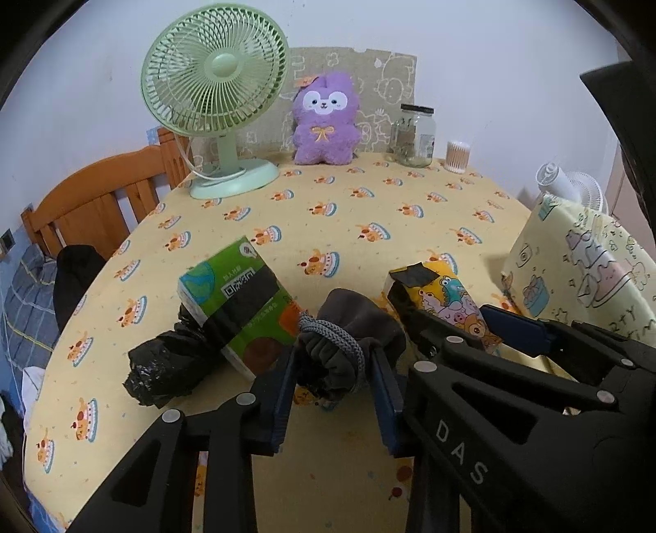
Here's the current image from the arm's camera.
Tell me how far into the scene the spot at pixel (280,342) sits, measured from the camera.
It's roughly 145 mm from the lens.
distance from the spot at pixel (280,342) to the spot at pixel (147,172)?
656 mm
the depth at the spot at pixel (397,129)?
Estimated at 443 mm.
